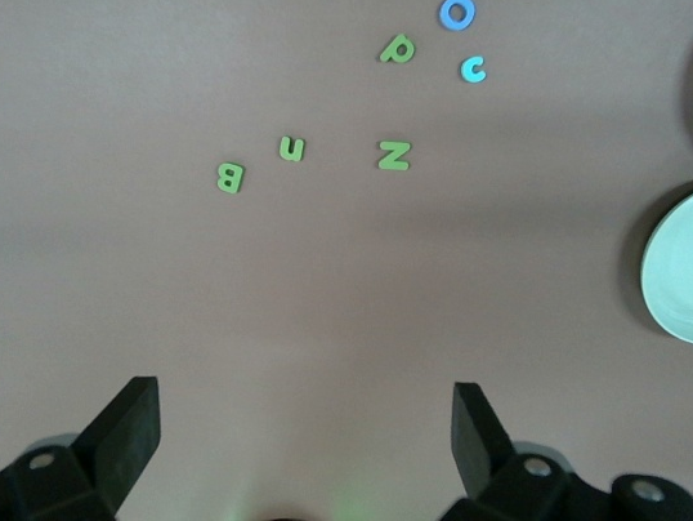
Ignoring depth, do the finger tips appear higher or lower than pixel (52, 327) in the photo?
lower

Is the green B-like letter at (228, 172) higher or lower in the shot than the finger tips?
higher

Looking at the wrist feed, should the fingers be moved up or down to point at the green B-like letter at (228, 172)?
up

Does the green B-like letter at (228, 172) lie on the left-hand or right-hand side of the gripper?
left

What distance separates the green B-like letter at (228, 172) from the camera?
543 millimeters

